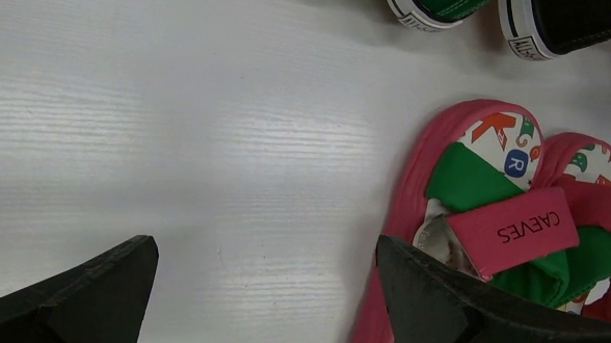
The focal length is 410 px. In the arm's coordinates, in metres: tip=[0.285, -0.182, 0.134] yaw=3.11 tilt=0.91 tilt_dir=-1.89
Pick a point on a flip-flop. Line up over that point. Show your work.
Flip-flop: pixel (473, 164)
Spot straight below the gripper: (208, 218)
Offset right in the picture ≈ 0.174 m
Offset up in the picture ≈ 0.035 m
Picture right, in the arm's axes = (cos(yaw), sin(yaw)) = (cos(3.11), sin(3.11)) = (-1.000, 0.032)
Picture up, in the arm's axes = (-sin(yaw), cos(yaw)) = (-0.032, -1.000)
Move = offset right * picture right + offset up * picture up = 0.174 * (-1.000, 0.032) + 0.035 * (-0.032, -1.000) = (-0.175, -0.029) m
New position = tip + move = (0.285, -0.182) + (-0.175, -0.029) = (0.110, -0.211) m
Distance to move = sqrt((-0.175)^2 + (-0.029)^2) = 0.177 m
Lined up before the move (within 0.02 m)? 0.177 >= 0.02, so no
